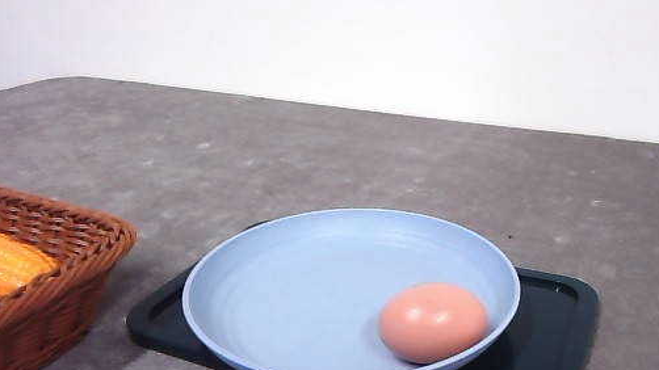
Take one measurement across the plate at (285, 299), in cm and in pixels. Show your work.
True size ≈ 18.7 cm
Opposite edges: (183, 302), (517, 302)
Apparent size = 517 − 183 = 334 px
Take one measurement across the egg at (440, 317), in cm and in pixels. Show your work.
True size ≈ 5.7 cm
Opposite edges: (381, 338), (481, 304)
Apparent size = √((481 − 381)² + (338 − 304)²) = 106 px
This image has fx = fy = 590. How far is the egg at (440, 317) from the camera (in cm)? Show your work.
Depth = focal length × true size ÷ apparent size = 590 × 5.7 ÷ 106 = 31.7 cm
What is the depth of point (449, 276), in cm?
39.8
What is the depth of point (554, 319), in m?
0.371
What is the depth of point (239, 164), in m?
0.606
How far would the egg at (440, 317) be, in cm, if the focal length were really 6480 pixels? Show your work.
Depth = focal length × true size ÷ apparent size = 6480 × 5.7 ÷ 106 = 348.5 cm
